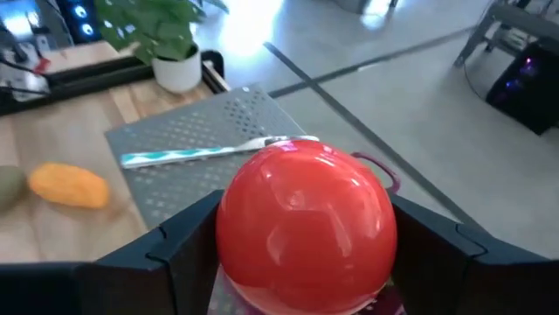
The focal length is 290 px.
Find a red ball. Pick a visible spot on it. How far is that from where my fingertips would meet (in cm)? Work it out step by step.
Where the fingertips would meet: pixel (304, 204), depth ≈ 10.9 cm
Red ball: pixel (304, 213), depth ≈ 7.0 cm
Ahead = object depth − fingertip depth = 7.0 − 10.9 = -3.9 cm
Right of the fingertips ≈ -0.4 cm
Down from the fingertips ≈ -0.4 cm
Distance = √(ahead² + right² + down²) = √((-3.9)² + (-0.4)² + (-0.4)²) = 3.9 cm
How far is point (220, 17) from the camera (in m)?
2.644
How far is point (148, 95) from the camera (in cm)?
58.6
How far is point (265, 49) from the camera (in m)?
2.364
